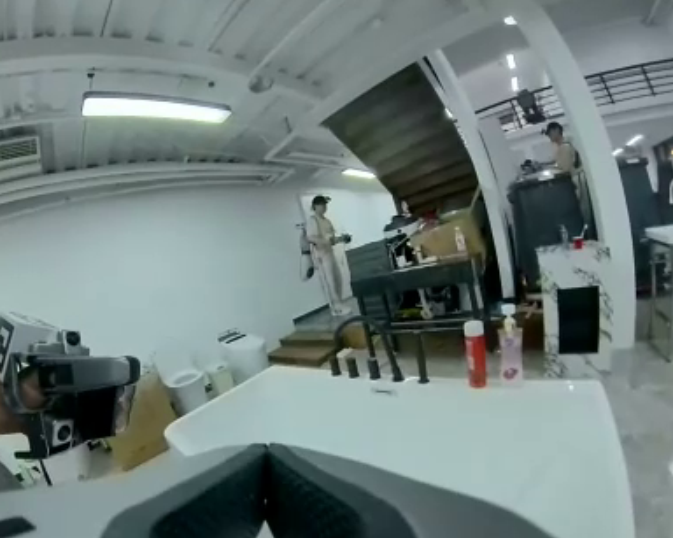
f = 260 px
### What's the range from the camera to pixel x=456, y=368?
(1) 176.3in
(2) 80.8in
(2)

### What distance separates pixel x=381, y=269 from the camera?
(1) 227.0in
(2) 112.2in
(2)

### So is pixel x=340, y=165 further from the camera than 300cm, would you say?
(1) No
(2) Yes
(2)

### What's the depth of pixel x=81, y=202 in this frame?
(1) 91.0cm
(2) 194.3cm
(2)

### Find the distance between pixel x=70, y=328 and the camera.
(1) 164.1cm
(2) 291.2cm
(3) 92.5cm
(1)

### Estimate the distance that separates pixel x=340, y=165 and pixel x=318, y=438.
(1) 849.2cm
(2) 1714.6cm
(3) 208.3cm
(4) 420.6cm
(4)

